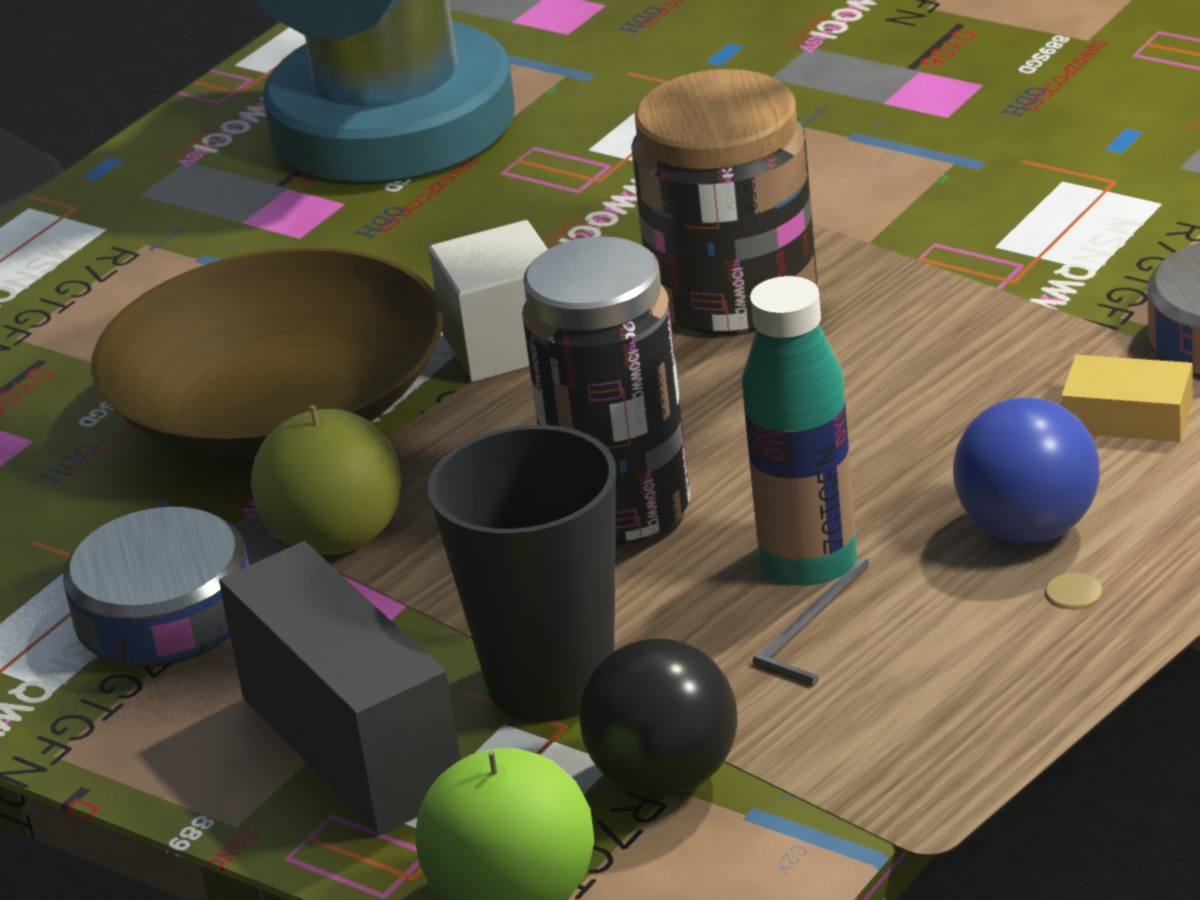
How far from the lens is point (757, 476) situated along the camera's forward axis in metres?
1.553

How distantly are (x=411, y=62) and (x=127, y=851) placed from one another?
23.44 inches

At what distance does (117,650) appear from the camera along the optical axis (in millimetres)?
1571

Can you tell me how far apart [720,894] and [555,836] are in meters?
0.081

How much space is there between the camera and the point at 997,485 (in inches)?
60.80

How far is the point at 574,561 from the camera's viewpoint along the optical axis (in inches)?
57.42

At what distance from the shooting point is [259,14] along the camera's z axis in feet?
12.092

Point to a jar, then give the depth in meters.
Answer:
(611, 370), 1.556 meters

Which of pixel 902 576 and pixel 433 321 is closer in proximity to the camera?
pixel 902 576

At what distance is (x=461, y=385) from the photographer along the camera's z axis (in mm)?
1748

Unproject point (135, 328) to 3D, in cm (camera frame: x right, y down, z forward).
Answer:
(-23.8, -6.2, 176.4)

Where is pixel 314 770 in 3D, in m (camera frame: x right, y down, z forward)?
(-0.124, 0.140, 1.500)

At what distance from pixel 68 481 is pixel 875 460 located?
0.401 metres

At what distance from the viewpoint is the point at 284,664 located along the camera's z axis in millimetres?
1478

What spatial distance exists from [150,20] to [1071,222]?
2051 mm

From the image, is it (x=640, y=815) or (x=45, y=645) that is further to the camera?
(x=45, y=645)

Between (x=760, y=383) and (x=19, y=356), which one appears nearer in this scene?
(x=760, y=383)

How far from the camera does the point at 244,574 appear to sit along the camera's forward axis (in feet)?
4.962
